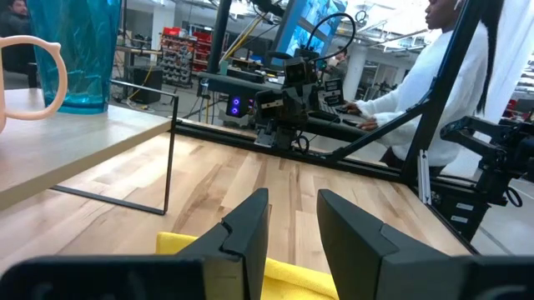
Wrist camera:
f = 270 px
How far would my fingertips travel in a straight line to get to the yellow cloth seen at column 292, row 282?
approximately 27.0 cm
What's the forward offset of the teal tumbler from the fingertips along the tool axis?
approximately 19.9 cm
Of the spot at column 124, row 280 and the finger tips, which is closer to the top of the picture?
the finger tips
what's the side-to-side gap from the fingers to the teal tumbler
20.4 cm left
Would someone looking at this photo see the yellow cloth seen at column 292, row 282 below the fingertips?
yes
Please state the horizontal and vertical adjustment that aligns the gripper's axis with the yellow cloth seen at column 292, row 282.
1.8 cm right, 21.3 cm down
